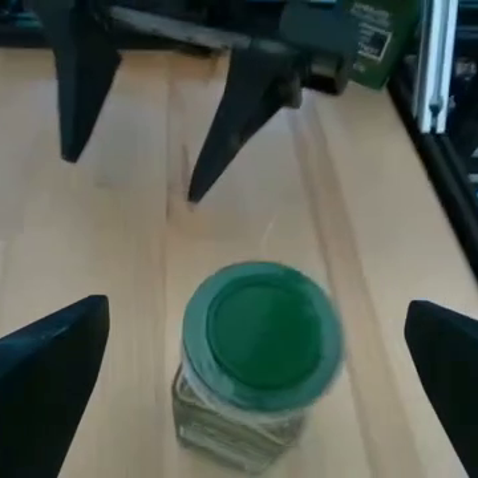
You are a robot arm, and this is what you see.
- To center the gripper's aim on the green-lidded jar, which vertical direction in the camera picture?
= down
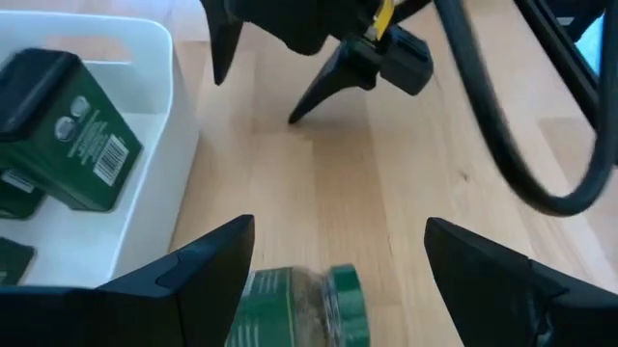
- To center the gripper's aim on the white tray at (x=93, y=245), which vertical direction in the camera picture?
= down
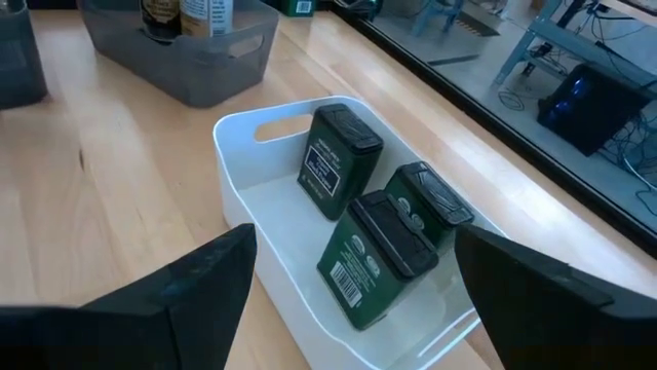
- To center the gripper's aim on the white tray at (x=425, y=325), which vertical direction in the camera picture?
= down
